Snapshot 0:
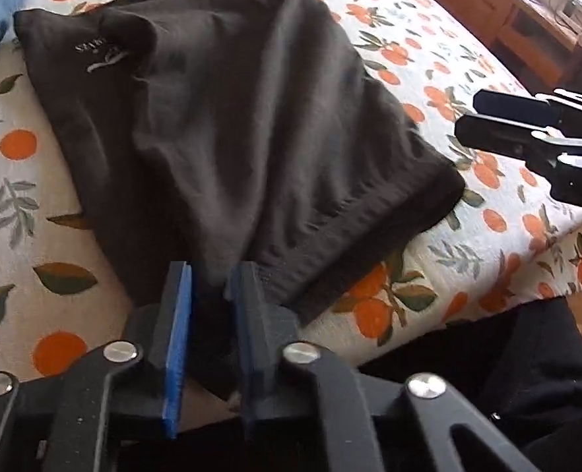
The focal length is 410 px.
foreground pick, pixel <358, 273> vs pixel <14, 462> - pixel <14, 462>
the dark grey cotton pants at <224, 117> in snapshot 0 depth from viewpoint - 19cm
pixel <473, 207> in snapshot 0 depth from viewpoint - 26cm
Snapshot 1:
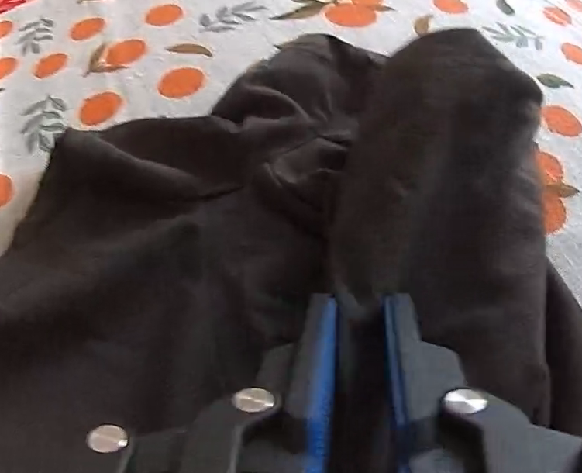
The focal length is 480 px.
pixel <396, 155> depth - 14cm
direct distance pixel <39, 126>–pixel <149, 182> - 8cm
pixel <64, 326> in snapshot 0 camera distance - 14cm
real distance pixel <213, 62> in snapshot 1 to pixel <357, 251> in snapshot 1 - 13cm
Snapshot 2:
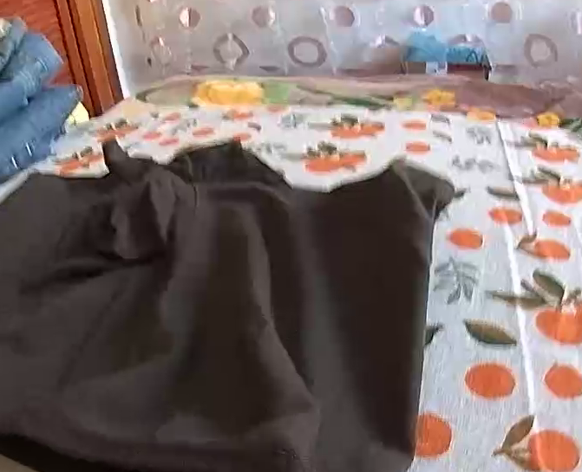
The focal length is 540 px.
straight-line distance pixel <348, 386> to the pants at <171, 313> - 9cm
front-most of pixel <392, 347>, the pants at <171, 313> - pixel <392, 347>
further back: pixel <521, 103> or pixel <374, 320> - pixel <521, 103>
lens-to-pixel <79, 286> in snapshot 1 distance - 14cm
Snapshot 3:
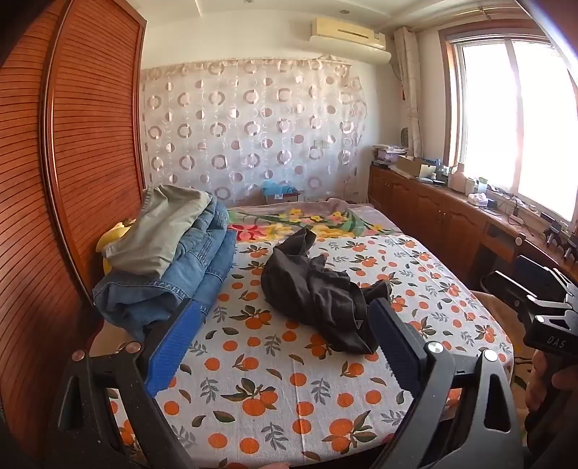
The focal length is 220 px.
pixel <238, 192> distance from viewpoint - 216cm
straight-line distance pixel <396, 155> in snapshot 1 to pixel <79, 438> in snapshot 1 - 13cm
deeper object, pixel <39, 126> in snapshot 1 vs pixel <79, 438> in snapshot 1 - pixel <39, 126> in snapshot 1
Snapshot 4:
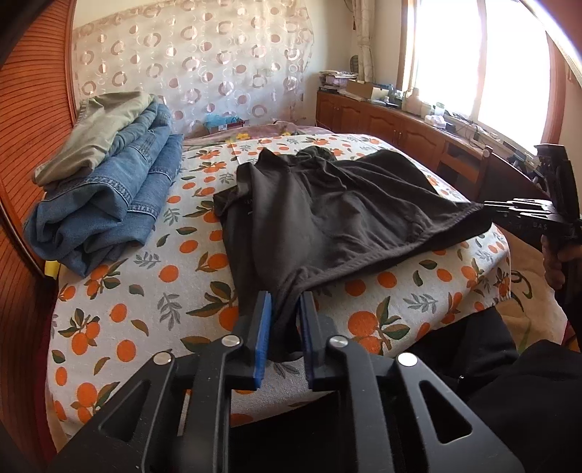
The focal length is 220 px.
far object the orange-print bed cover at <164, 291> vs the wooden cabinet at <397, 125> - the wooden cabinet
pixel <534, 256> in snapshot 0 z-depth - 26cm
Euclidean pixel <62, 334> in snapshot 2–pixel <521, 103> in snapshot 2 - 130cm
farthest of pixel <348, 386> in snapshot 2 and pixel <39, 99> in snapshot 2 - pixel <39, 99> in snapshot 2
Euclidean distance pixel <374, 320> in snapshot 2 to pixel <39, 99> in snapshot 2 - 42cm
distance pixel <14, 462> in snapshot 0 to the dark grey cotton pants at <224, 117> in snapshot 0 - 18cm
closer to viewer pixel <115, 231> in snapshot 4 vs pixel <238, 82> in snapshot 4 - pixel <115, 231> in snapshot 4
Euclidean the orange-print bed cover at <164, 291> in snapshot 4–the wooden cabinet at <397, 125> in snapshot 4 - 174cm
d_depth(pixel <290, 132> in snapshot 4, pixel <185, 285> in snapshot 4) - 114cm
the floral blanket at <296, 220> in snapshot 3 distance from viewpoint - 135cm
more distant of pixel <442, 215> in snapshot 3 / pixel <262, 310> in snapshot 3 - pixel <442, 215> in snapshot 3
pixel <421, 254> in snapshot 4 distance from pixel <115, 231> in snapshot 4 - 36cm
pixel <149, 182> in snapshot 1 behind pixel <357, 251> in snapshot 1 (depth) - 3cm
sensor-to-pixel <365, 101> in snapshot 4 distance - 153cm
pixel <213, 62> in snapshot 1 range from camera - 22cm
